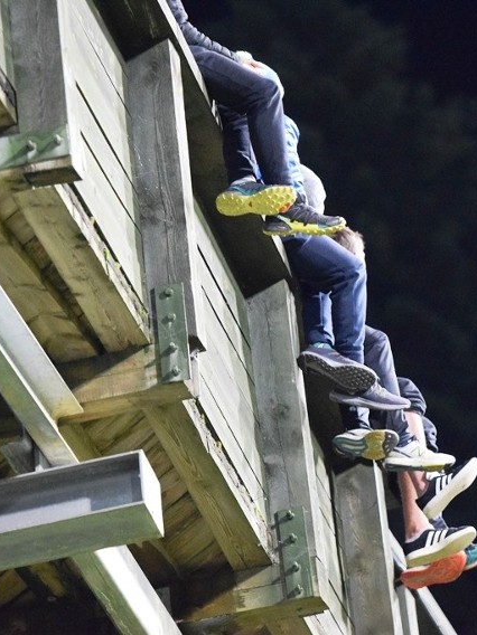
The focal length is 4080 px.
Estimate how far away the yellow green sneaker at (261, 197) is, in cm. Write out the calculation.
Edge pixels: (215, 198), (297, 195)
True span across the view: about 31.1 cm
Span in the image = sqrt((297 - 215)^2 + (198 - 195)^2) = 82 px
Distance from the camera = focal length * true span / span in the image = 4080 * 31.1 / 82 = 1547.4 cm
